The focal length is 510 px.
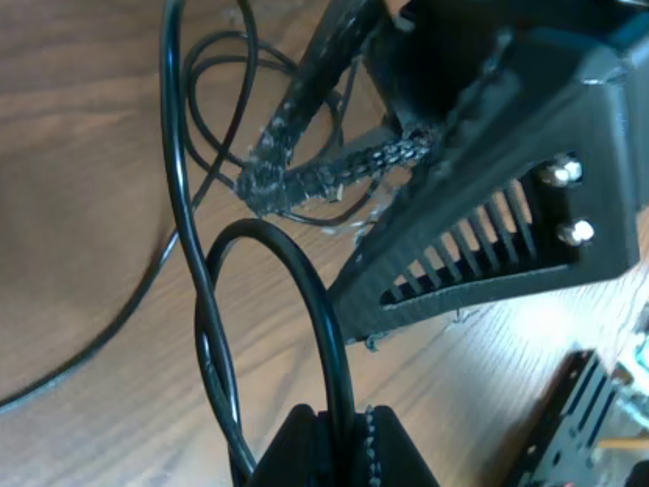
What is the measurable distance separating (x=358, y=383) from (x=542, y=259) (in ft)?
0.858

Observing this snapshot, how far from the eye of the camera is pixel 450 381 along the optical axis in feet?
1.361

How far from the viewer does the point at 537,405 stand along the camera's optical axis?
1.554 ft

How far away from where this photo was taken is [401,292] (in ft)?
0.400

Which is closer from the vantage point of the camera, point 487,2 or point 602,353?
point 487,2

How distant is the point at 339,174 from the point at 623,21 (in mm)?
103

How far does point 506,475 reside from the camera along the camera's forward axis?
424mm

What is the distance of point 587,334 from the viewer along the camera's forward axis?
0.558 meters

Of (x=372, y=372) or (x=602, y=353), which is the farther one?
(x=602, y=353)

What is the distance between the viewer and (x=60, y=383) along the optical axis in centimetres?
25.7

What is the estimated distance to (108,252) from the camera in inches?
11.31

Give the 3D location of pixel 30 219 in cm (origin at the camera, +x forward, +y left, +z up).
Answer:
(26.9, 15.3, 1.2)

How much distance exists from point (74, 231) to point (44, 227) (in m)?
0.014

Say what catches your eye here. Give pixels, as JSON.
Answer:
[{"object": "black cables", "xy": [331, 330]}]

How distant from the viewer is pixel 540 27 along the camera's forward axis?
0.095 m

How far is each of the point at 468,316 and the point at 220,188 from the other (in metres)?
0.249

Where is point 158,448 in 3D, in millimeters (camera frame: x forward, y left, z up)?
(275, 90, -112)

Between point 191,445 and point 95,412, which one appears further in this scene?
point 191,445
